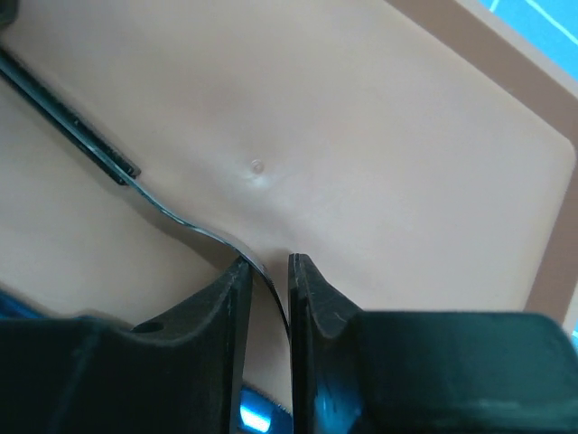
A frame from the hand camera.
depth at the spot at x=126, y=180 (m) = 0.13
the spot at x=512, y=257 depth from viewpoint (m) = 0.19
estimated depth of the spot at x=47, y=297 (m) = 0.13
camera range to the spot at x=488, y=238 (m) = 0.18
depth to the spot at x=348, y=286 (m) = 0.16
the spot at x=204, y=249 distance from lens (m) = 0.15
